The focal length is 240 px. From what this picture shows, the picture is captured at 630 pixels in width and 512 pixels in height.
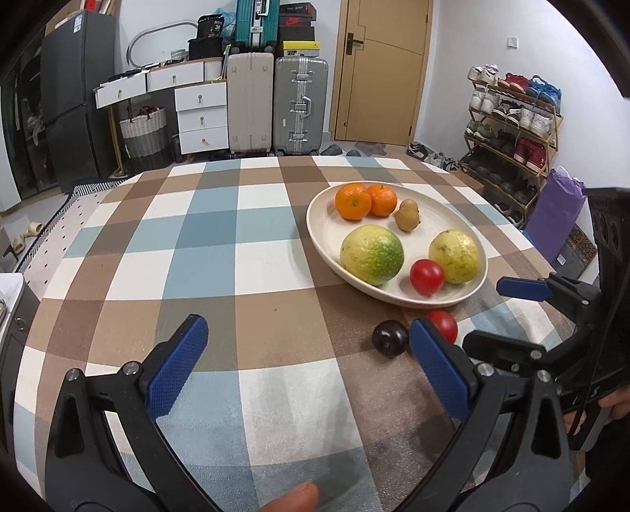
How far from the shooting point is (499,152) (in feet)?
4.21

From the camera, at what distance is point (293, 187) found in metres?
0.40

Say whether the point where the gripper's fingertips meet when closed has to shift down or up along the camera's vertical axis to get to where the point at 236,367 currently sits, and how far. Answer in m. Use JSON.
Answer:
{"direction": "down", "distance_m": 0.061}

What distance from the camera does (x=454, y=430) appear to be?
0.13 metres

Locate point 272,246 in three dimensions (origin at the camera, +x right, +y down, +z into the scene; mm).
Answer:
(-42, -1, 285)

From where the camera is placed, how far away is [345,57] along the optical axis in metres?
1.83

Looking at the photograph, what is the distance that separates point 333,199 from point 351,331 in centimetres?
19.9

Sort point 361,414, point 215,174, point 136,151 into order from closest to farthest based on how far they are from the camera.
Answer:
1. point 361,414
2. point 215,174
3. point 136,151

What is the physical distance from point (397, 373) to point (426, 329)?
0.357 ft

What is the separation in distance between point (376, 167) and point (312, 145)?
4.746ft

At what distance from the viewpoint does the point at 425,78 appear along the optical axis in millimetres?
2032

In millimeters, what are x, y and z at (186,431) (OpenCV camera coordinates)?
(-89, 134, 121)

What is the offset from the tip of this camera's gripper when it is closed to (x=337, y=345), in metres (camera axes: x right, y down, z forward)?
(0.025, 0.049, 0.064)

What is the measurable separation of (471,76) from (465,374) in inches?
88.65

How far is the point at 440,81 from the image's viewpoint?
1917mm

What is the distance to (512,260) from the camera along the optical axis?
29.9 cm

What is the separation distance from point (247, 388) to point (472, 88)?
2.69m

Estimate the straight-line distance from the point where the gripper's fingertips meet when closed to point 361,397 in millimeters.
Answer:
95

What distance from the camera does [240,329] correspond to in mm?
199

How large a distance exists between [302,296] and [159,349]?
169mm

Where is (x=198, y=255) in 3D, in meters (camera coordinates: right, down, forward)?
(-0.128, 0.010, 0.264)

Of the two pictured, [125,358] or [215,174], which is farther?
[215,174]

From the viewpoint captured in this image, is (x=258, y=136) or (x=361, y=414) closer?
(x=361, y=414)

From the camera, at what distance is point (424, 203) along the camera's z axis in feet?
1.16

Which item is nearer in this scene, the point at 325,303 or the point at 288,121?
the point at 325,303

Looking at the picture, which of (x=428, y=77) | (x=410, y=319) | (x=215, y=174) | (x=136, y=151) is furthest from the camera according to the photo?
(x=428, y=77)

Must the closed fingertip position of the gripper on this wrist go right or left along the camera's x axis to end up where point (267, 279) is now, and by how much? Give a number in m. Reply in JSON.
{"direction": "left", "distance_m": 0.041}
